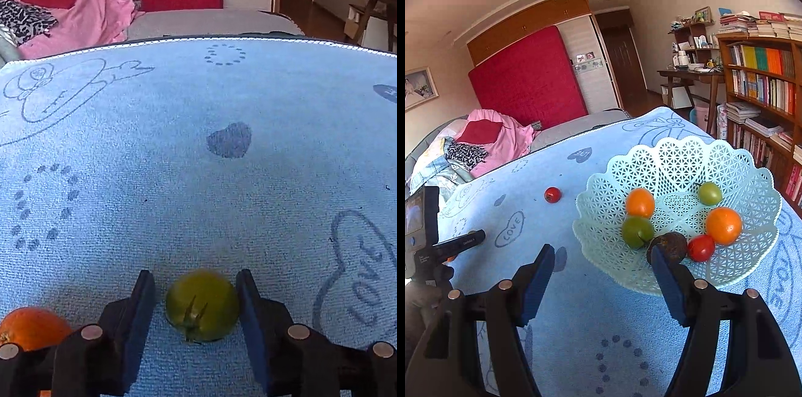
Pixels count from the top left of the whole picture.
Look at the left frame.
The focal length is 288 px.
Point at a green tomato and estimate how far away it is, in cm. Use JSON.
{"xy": [202, 306], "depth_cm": 10.1}
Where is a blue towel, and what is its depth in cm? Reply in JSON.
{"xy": [198, 177], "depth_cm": 17.1}
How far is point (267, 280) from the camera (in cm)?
13.0
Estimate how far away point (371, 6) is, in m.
1.670
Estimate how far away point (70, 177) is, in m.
0.173
